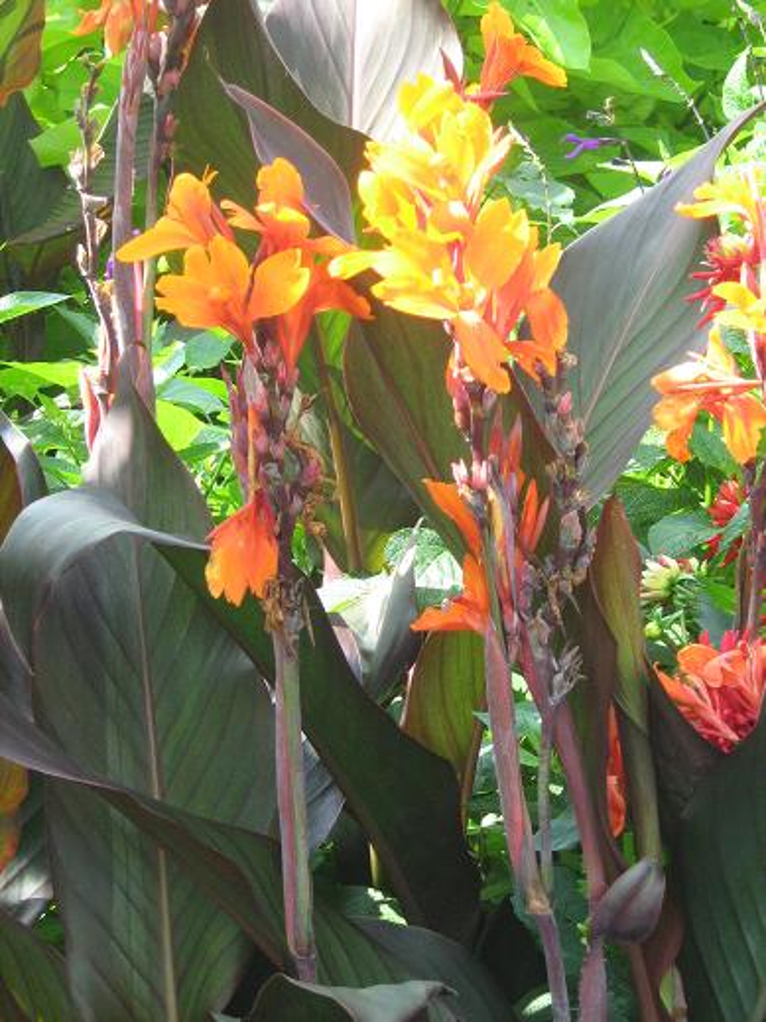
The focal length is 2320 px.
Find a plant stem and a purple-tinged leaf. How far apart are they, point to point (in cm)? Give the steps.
Plant stem: pixel (125, 217), depth ≈ 169.3 cm
Purple-tinged leaf: pixel (304, 158), depth ≈ 159.2 cm
Offset across the image ≈ 13.7 cm
Depth offset = 169.3 - 159.2 = 10.1 cm
Straight-line distance = √(offset across the image² + depth offset²) = √(13.7² + 10.1²) = 17.0 cm
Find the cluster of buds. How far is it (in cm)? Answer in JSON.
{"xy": [268, 357], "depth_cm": 136.6}
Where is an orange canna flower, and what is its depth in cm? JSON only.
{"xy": [455, 237], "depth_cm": 135.2}
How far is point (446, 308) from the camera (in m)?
1.325
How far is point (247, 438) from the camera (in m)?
1.363
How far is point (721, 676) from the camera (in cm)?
152.0
